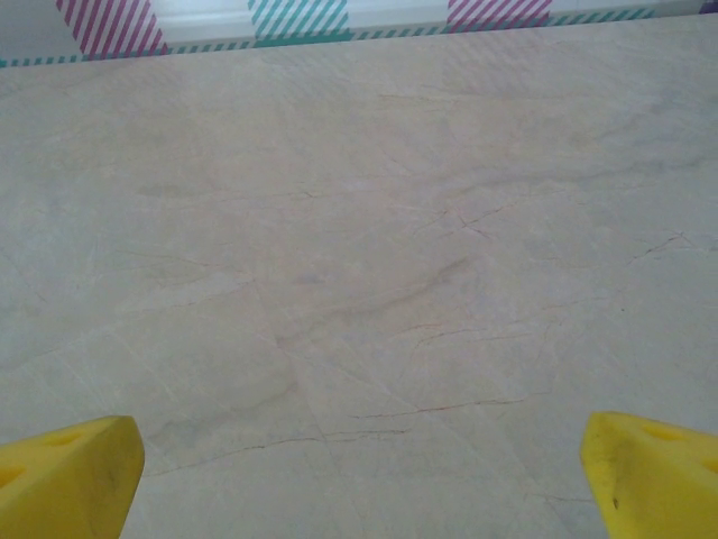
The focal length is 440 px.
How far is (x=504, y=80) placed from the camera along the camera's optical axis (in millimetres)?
306

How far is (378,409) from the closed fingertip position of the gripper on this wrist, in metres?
0.07

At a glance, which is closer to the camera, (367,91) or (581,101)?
(581,101)

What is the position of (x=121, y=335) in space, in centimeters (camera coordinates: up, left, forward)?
(-2.9, 10.5, 19.8)

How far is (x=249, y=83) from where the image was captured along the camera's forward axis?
0.34 meters

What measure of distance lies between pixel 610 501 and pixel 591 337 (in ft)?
0.34

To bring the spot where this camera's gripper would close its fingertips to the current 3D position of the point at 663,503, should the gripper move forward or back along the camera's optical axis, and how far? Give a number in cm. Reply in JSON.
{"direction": "back", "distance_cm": 2.3}

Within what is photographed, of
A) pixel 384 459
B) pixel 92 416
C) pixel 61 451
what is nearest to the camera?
pixel 61 451

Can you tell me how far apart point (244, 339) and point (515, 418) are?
0.371 ft

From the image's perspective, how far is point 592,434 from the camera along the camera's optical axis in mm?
90

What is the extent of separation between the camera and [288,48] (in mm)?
368

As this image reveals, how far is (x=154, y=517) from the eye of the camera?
5.86 inches

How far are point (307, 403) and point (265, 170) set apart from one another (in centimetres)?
15.1

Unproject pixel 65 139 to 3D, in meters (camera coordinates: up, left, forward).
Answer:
(0.093, 0.204, 0.309)

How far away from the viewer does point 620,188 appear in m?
0.23

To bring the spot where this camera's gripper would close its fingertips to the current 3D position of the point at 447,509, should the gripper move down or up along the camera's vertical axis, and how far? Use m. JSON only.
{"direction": "down", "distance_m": 0.042}

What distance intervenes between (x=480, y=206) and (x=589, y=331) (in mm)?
83

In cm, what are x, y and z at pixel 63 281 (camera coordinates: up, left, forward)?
(-0.5, 14.8, 22.3)

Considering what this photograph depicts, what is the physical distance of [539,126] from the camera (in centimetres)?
26.8

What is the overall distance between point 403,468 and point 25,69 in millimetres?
467

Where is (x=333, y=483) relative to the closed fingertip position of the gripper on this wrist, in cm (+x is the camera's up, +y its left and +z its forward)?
(-3.8, 0.8, 5.8)

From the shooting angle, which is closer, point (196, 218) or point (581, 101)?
point (196, 218)

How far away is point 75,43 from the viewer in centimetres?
41.7

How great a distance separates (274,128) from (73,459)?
0.25 m

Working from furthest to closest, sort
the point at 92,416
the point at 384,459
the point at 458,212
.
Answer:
the point at 458,212 → the point at 92,416 → the point at 384,459

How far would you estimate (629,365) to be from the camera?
6.59 inches
